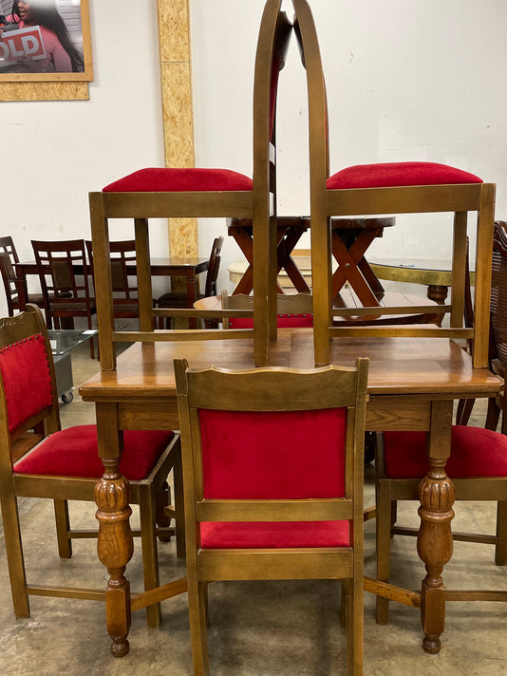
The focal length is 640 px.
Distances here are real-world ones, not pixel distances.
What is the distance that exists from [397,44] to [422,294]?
7.44 ft

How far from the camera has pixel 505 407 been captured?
2.04 meters

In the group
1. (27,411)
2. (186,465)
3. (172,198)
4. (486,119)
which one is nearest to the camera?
(186,465)

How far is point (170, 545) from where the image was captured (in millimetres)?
2405

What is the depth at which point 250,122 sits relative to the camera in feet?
19.0

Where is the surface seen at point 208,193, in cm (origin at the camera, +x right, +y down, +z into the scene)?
(-11, -36, 165)

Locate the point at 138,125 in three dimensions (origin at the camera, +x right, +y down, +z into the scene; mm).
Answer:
(-1070, -1966, 6126)

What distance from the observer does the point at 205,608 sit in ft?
5.41

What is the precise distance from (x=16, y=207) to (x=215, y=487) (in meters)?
5.67

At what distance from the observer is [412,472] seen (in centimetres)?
178

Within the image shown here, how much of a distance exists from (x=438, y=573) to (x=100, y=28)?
5.82 metres

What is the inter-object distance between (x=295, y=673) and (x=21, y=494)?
93 cm

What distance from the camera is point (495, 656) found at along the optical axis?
172cm

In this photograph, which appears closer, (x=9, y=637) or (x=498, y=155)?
(x=9, y=637)

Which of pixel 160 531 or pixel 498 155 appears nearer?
pixel 160 531

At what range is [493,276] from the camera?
9.62ft

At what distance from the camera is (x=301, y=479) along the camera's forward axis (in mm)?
1384

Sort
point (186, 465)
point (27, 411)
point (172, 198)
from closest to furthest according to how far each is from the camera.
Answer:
point (186, 465) < point (172, 198) < point (27, 411)

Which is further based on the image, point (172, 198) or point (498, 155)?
point (498, 155)

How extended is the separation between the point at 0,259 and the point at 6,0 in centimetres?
248

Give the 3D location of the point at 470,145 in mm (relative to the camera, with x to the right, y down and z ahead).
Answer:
(1984, -1753, 5930)

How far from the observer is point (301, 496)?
1.40m

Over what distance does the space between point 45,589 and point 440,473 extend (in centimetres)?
120
